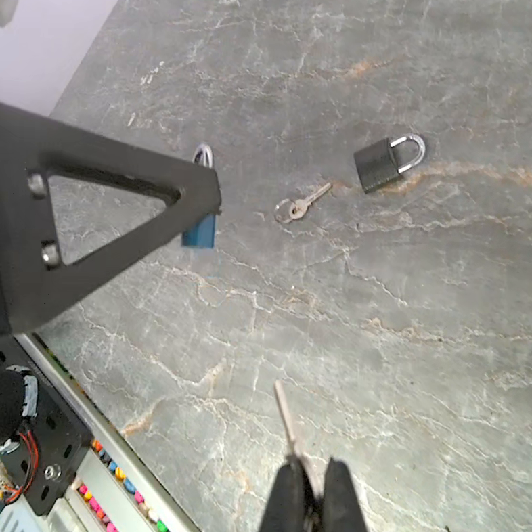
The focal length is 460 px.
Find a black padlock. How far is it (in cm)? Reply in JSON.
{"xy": [379, 167], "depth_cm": 32.8}
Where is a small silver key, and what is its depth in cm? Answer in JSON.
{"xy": [289, 209], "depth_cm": 36.7}
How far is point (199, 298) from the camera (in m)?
0.379
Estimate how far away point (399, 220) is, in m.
0.320
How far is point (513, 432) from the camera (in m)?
0.247
